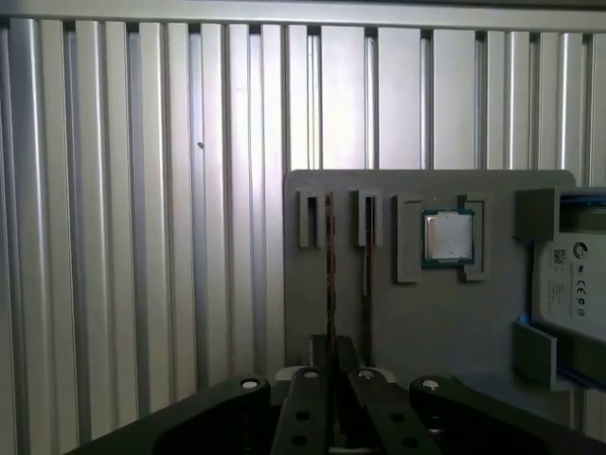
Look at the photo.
(1) Ignore everything else; how wide is the square silver processor, in cm?
Solution: 3.2
(2) For this image, determine the depth of the square silver processor. Report lengths in cm.
Solution: 24.3
